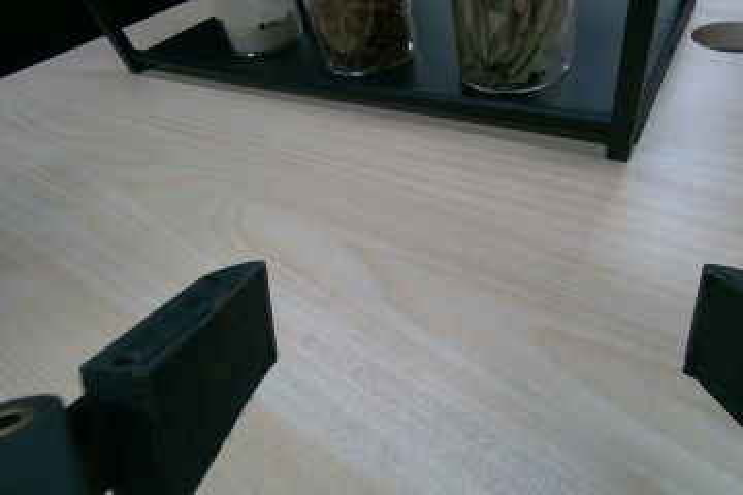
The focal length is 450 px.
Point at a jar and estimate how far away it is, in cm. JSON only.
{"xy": [514, 34], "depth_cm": 22.5}
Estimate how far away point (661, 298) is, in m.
0.154
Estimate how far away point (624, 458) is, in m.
0.120
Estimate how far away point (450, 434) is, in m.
0.131
